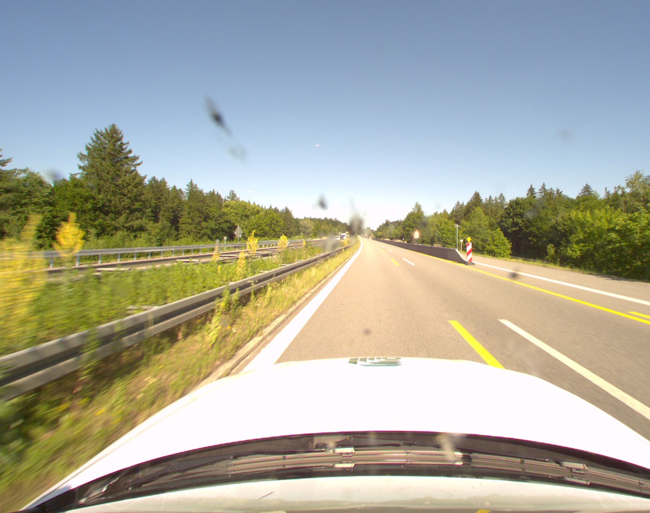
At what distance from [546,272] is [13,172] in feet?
157

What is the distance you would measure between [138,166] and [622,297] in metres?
51.3

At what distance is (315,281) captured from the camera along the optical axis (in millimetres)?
10146

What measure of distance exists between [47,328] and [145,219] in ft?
163

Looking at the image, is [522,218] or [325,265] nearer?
[325,265]

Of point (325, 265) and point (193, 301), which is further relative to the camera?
point (325, 265)

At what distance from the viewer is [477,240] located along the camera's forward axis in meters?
36.9

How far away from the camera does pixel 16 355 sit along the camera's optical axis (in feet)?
8.86

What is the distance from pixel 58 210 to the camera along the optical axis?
37.5 metres

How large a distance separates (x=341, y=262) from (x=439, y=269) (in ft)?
18.6

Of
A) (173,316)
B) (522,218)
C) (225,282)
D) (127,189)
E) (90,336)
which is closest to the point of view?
(90,336)

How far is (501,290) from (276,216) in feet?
210

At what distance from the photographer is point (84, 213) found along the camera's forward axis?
3862 centimetres

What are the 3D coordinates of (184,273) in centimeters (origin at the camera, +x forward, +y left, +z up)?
(556, 220, -25)

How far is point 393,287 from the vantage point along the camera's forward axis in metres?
9.63

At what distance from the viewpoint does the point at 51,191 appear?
39.2 m

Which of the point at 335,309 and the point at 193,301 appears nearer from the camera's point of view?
the point at 193,301

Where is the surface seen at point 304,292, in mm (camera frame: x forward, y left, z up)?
(8428, 454, -899)

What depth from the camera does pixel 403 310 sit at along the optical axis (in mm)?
6702

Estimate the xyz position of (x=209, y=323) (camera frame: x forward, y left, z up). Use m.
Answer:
(4.35, 1.40, -0.83)

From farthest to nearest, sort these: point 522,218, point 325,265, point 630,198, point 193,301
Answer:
point 522,218 → point 630,198 → point 325,265 → point 193,301

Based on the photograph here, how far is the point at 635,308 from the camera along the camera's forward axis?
573cm

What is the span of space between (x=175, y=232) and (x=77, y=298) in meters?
51.1
